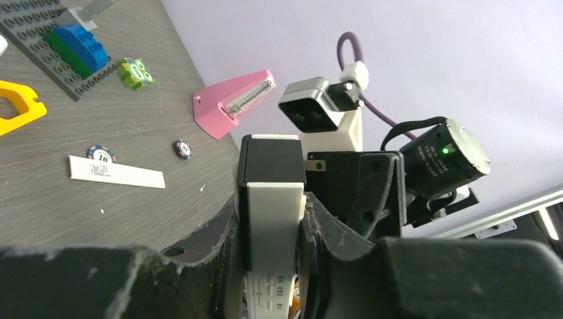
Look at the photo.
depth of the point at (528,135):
74.8 cm
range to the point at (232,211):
11.0 cm
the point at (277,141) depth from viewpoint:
11.0 cm
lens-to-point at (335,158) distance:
21.6 cm
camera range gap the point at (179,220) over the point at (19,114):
16.0 cm
